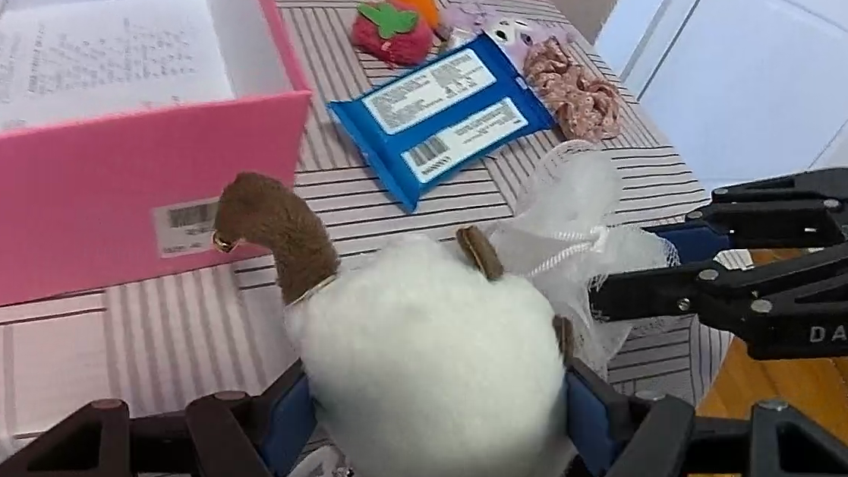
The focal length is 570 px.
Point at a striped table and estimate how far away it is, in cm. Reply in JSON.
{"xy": [48, 345], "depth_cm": 22.4}
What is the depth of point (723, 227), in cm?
23.1
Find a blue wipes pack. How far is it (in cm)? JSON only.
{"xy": [439, 121], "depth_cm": 35.7}
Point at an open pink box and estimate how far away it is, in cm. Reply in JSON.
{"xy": [71, 162], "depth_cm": 18.5}
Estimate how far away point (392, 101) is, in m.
0.353
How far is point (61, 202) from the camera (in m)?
0.196
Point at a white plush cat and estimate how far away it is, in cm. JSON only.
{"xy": [428, 352], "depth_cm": 12.4}
